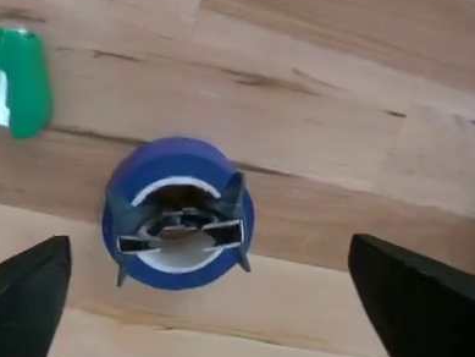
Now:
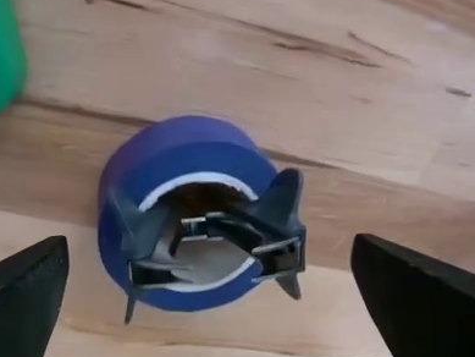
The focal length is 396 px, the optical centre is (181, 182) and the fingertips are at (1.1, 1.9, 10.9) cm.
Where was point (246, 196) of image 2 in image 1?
[212, 195]
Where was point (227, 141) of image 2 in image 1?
[195, 153]
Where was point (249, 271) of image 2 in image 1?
[218, 254]
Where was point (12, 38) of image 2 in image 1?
[43, 85]
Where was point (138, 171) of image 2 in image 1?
[130, 176]
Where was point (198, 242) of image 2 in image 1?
[178, 231]
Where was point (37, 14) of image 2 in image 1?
[59, 66]
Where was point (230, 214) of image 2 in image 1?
[199, 208]
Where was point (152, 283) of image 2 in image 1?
[132, 249]
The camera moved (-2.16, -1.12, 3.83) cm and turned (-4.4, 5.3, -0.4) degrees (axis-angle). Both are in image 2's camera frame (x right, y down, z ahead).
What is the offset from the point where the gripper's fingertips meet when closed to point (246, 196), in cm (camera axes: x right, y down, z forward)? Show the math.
Same point in image 1: (212, 195)
Lens distortion: small
Without the rotation = (212, 195) rotated by (4.4, -5.3, 0.4) degrees = (175, 165)
Disparity in x = 175 - 246 = -71 px
Pixels from centre = 175 - 181 = -6 px
Depth = (focal length × move right - pixels from centre × move ahead) / disparity = (396 × (-2.16) - (-6) × 3.83) / (-71) = (-855.36 - (-22.98)) / (-71) = -832.38 / (-71) = 11.7 cm
Right of the camera = (x - centre x) × depth / focal length = (246 - 181) × 11.7 / 396 = 1.9 cm
Down from the camera = (y - centre y) × depth / focal length = (196 - 182) × 11.7 / 396 = 0.4 cm
From the fingertips = (right, down, depth) - fingertips = (1.9, 0.4, 11.7) - (1.1, 1.9, 10.9) = (0.8, -1.5, 0.8) cm
Between the fingers? maybe
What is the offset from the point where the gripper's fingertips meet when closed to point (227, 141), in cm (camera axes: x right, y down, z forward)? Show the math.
Same point in image 1: (195, 153)
Lens distortion: small
Without the rotation = (195, 153) rotated by (4.4, -5.3, 0.4) degrees = (159, 122)
Disparity in x = 159 - 227 = -68 px
Pixels from centre = 159 - 181 = -22 px
Depth = (focal length × move right - pixels from centre × move ahead) / disparity = (396 × (-2.16) - (-22) × 3.83) / (-68) = (-855.36 - (-84.26)) / (-68) = -771.1 / (-68) = 11.3 cm
Right of the camera = (x - centre x) × depth / focal length = (227 - 181) × 11.3 / 396 = 1.3 cm
Down from the camera = (y - centre y) × depth / focal length = (141 - 182) × 11.3 / 396 = -1.2 cm
From the fingertips = (right, down, depth) - fingertips = (1.3, -1.2, 11.3) - (1.1, 1.9, 10.9) = (0.2, -3.1, 0.4) cm
Between the fingers? no
